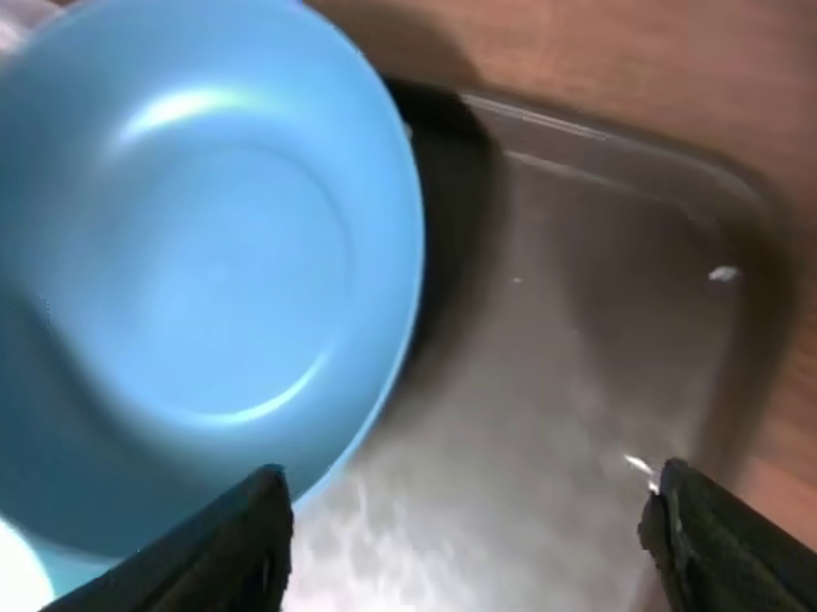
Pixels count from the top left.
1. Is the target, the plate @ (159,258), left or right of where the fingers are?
left
